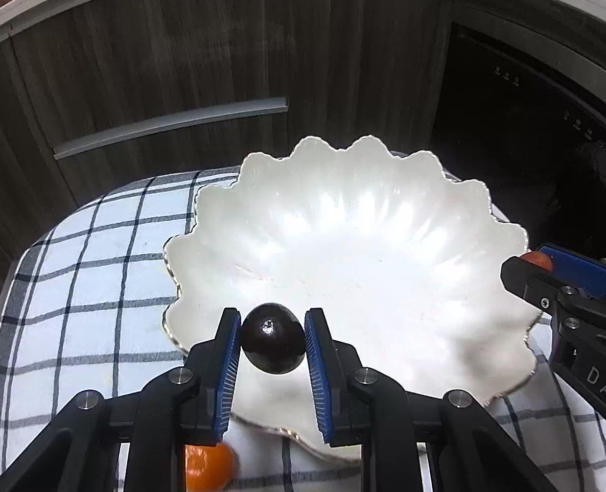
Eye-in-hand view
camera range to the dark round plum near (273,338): 11.3 centimetres.
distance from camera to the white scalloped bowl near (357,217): 31.0 centimetres.
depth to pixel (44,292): 23.9 centimetres.
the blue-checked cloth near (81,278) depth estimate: 25.7 centimetres.
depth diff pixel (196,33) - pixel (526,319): 30.9 centimetres.
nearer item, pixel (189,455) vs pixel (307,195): Pixel (189,455).
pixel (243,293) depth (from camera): 25.0 centimetres.
